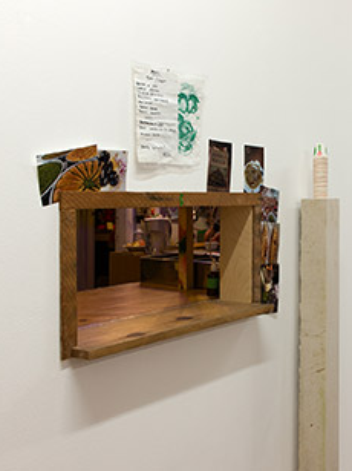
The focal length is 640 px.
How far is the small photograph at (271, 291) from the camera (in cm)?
193.8
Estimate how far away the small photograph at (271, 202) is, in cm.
198.4
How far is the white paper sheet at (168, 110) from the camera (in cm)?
158.1
